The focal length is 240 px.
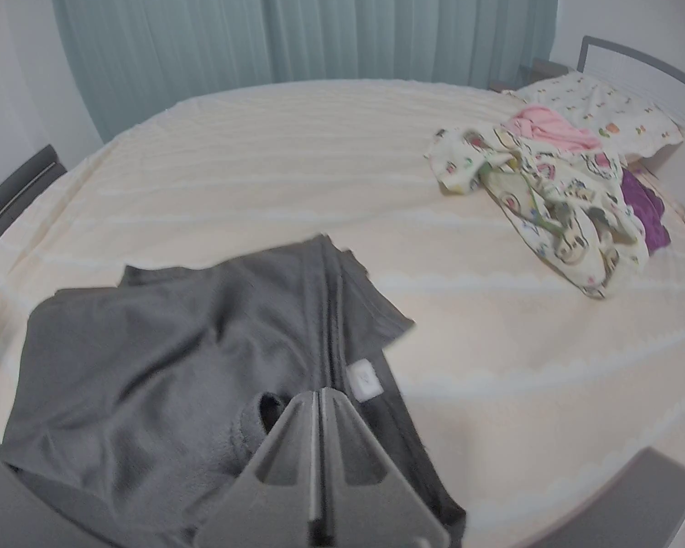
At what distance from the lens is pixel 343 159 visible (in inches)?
11.91

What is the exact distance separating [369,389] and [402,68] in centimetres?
153.3

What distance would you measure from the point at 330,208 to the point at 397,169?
0.12 metres

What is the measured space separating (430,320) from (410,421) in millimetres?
66

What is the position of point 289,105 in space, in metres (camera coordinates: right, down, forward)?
(-0.131, -0.452, 0.539)

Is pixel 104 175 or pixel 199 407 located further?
pixel 104 175

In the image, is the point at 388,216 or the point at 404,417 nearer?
the point at 404,417

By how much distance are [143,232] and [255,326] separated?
21.3 centimetres

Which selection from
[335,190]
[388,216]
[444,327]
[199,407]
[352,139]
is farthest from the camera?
[352,139]

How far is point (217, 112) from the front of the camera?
1.882ft

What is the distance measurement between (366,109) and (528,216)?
435 millimetres

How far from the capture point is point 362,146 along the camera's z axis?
33.3 centimetres

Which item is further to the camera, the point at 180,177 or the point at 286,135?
the point at 286,135

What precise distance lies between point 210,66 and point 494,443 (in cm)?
184.7

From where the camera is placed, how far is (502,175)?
8.79 inches

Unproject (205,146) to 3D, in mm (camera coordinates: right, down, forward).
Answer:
(-259, -249, 374)

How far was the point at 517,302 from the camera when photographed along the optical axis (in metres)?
0.16

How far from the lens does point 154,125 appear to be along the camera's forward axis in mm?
608

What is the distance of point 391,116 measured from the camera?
0.45 metres

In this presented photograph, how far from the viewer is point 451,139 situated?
254 mm

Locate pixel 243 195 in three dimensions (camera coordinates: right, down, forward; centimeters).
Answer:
(-11.2, -9.1, 25.0)

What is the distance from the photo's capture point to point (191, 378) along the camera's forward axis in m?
0.12

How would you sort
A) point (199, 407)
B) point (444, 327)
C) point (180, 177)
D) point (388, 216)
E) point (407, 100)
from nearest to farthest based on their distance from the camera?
1. point (199, 407)
2. point (444, 327)
3. point (388, 216)
4. point (180, 177)
5. point (407, 100)
